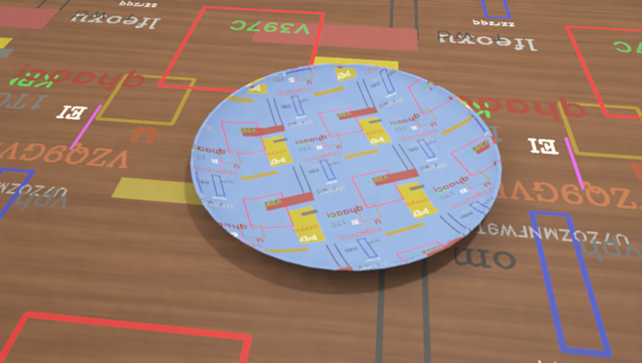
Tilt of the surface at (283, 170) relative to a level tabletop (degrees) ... 0
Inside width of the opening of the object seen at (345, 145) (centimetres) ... 18
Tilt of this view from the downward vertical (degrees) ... 45
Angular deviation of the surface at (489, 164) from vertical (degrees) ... 59
